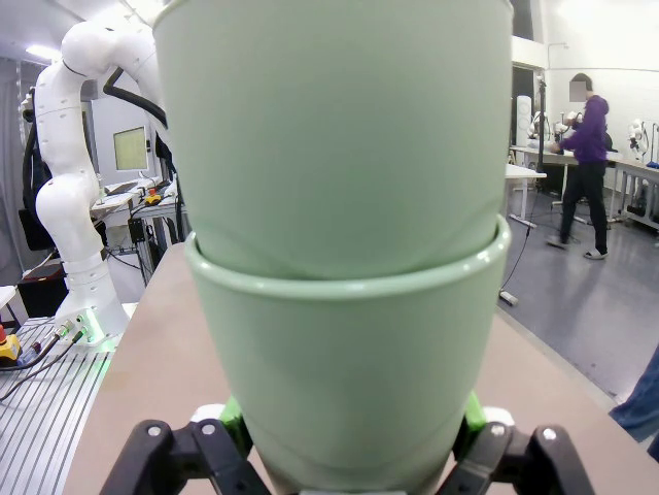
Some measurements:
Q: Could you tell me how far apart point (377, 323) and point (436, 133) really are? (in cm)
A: 3.3 centimetres.
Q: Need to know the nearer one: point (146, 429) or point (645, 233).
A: Point (146, 429).
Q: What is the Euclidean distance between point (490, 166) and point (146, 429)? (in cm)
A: 10.4 centimetres.
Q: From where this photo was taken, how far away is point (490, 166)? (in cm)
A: 6.2 centimetres.
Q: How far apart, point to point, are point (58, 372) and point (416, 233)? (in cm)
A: 99.6 centimetres.
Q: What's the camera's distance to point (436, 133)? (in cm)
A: 5.5 centimetres.
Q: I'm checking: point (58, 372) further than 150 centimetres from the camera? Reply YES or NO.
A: NO.
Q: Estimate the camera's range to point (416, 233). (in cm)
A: 6.1 centimetres.
